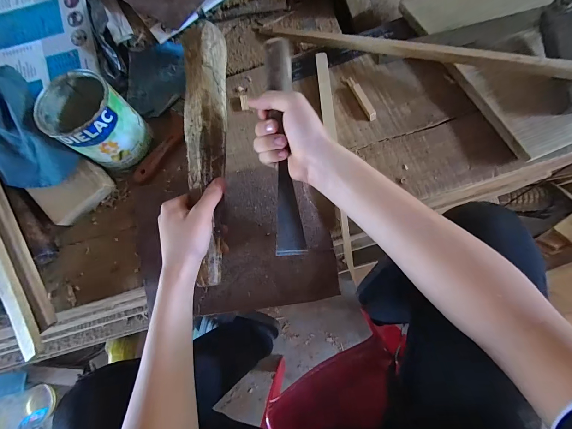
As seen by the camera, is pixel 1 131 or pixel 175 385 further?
pixel 1 131

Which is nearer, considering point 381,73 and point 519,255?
point 519,255

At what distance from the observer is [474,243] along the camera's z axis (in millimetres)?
247

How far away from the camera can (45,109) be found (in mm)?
363

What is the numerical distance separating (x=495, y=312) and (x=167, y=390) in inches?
12.12

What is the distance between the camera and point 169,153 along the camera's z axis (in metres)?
0.436

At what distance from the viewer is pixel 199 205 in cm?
32.3

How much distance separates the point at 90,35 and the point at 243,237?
1.392 feet

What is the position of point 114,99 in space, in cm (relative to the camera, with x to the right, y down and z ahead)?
(-22.6, -15.1, 36.0)

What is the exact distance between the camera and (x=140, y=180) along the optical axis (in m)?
0.418

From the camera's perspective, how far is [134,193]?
1.380ft

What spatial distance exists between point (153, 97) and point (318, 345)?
2.789 ft

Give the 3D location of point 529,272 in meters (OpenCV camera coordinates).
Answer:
(0.267, 0.064, 0.300)

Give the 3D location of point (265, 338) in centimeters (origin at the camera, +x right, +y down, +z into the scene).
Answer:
(-5.3, 32.3, 70.9)

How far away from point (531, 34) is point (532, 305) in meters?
0.385

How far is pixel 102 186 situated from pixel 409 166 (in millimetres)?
444

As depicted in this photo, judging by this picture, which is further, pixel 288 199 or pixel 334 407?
pixel 334 407

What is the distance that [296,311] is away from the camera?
956 millimetres

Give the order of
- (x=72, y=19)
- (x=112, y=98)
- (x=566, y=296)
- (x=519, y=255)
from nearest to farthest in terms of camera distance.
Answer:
(x=519, y=255), (x=112, y=98), (x=72, y=19), (x=566, y=296)

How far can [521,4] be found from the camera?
41.2cm

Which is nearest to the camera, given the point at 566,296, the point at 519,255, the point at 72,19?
the point at 519,255

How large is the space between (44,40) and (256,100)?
42.6 cm

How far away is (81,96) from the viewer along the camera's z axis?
0.391m
